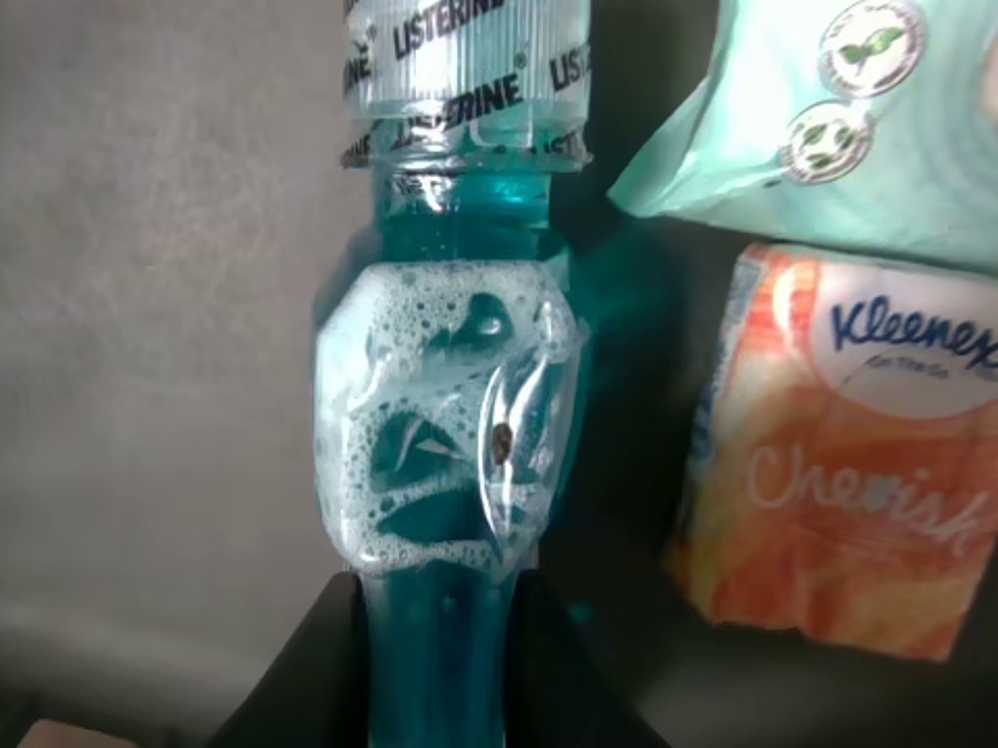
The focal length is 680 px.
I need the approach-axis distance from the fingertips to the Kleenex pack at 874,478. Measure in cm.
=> 3 cm
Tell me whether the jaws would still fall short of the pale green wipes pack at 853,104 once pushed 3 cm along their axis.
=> yes
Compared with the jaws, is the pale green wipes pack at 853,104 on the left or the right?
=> right
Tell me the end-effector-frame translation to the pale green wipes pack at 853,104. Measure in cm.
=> right by 7 cm; up by 6 cm; forward by 5 cm
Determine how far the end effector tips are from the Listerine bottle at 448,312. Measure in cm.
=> 5 cm
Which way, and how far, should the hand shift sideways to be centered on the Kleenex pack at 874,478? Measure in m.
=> right by 0.08 m
